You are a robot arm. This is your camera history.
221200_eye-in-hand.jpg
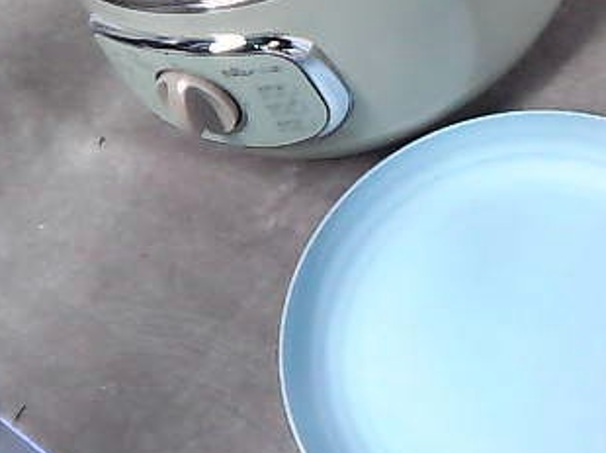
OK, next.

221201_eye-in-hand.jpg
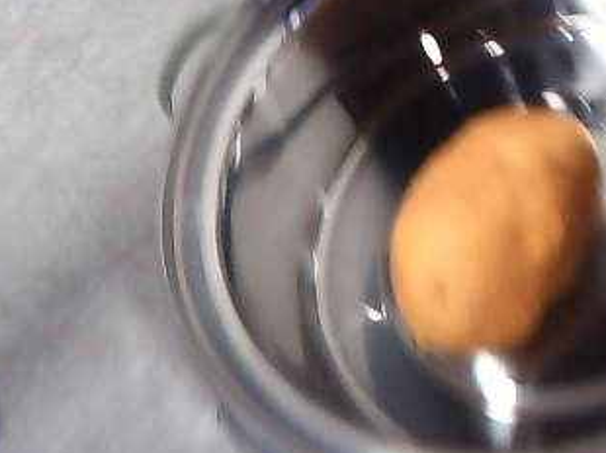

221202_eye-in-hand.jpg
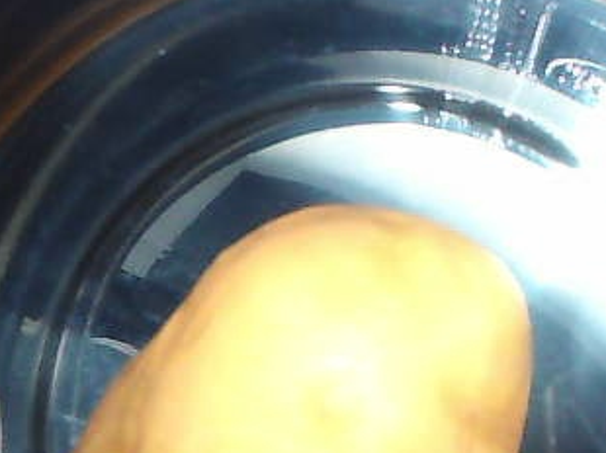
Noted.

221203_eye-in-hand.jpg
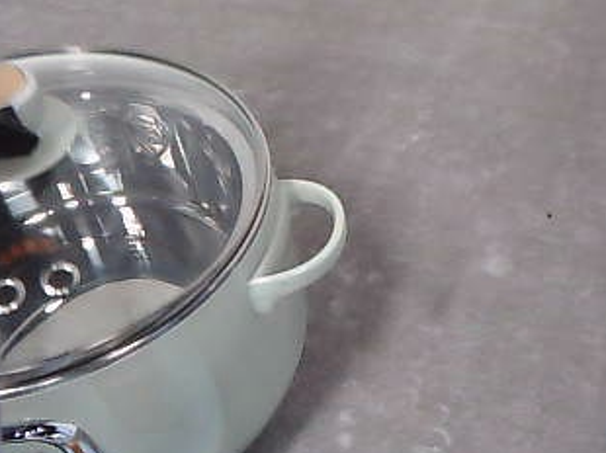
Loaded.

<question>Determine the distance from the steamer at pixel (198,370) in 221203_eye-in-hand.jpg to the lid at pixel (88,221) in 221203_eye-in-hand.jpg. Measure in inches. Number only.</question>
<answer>7.1</answer>
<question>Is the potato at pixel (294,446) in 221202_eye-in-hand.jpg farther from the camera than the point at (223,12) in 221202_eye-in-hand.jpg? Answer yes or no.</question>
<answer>no</answer>
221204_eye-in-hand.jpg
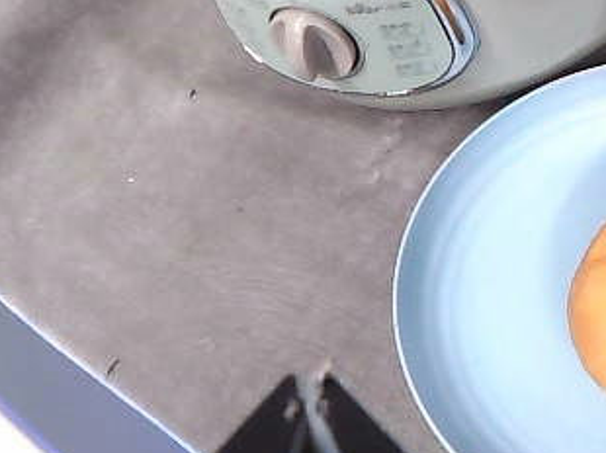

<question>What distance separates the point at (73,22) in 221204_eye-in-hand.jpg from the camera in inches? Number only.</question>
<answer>22.1</answer>
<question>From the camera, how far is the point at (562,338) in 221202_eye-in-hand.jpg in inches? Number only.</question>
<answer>6.9</answer>
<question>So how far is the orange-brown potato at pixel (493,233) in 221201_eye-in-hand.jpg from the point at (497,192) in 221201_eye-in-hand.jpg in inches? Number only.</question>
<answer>0.6</answer>
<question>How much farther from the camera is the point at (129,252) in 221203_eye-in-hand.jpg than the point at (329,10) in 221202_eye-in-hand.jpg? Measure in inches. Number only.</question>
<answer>14.6</answer>
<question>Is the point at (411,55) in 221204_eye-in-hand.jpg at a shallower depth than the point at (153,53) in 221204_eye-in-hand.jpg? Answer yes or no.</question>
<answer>yes</answer>
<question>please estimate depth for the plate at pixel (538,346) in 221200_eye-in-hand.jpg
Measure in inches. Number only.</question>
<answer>14.3</answer>
